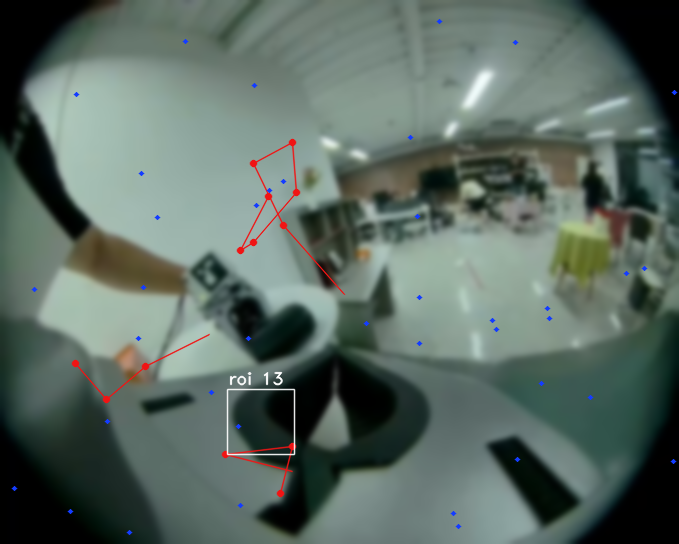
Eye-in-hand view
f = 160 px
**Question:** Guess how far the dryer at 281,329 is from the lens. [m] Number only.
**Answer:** 0.24

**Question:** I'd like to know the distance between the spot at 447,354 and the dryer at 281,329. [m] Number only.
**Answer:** 1.45

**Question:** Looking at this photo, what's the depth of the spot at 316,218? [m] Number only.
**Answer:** 1.22

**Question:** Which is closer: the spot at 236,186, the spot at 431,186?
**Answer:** spot at 236,186

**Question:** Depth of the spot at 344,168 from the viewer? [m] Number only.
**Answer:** 5.11

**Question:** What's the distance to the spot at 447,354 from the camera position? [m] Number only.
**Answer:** 1.09

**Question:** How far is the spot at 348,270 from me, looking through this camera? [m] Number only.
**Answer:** 1.40

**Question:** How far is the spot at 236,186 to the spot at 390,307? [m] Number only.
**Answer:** 1.74

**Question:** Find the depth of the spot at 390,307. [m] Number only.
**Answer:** 1.72

